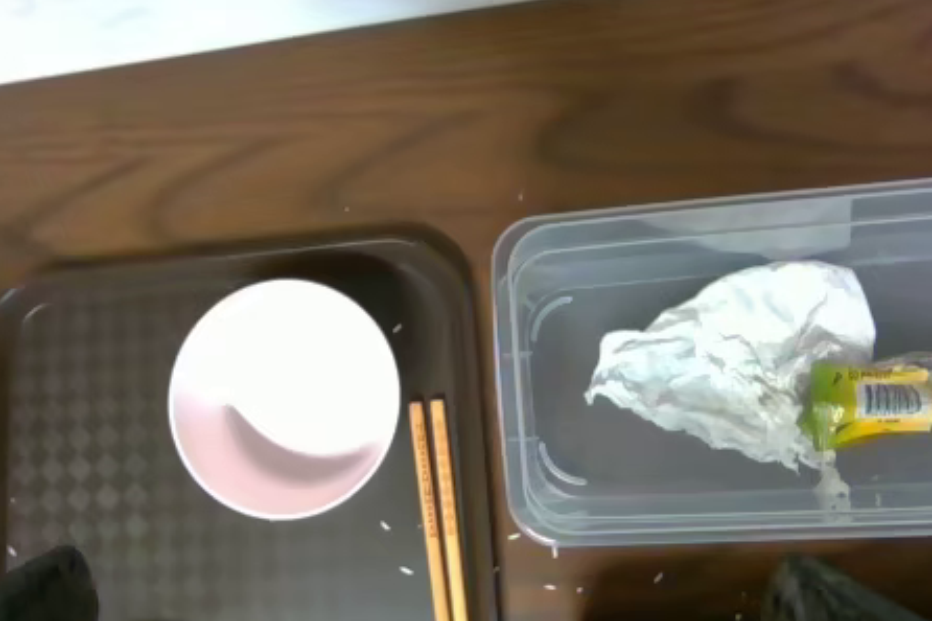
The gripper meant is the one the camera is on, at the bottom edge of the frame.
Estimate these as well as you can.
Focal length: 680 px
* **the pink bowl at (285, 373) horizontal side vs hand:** Left
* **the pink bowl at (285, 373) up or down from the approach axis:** Down
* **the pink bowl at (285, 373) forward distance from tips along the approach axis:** 26.8 centimeters
